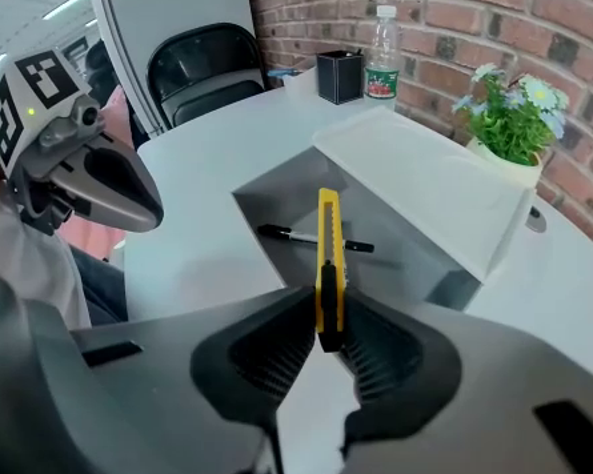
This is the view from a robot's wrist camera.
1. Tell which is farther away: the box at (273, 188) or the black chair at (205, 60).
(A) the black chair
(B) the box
A
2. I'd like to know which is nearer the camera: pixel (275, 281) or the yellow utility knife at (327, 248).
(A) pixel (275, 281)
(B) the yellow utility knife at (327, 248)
B
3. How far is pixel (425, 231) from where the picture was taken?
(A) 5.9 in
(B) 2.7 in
A
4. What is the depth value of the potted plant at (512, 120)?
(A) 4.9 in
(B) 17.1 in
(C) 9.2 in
A
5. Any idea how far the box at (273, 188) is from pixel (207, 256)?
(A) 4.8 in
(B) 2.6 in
A
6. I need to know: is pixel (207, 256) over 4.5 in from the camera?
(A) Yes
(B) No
A
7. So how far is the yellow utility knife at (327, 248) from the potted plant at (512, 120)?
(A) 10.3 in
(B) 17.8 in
A
